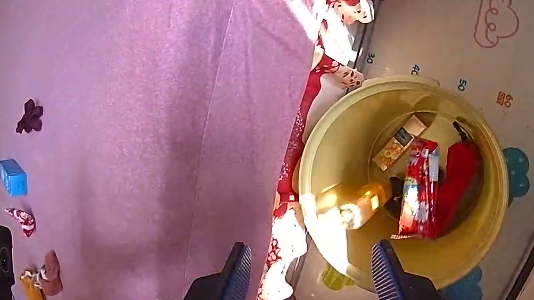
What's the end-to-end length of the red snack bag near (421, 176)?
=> Approx. 17.2 centimetres
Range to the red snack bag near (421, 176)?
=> Approx. 54.5 centimetres
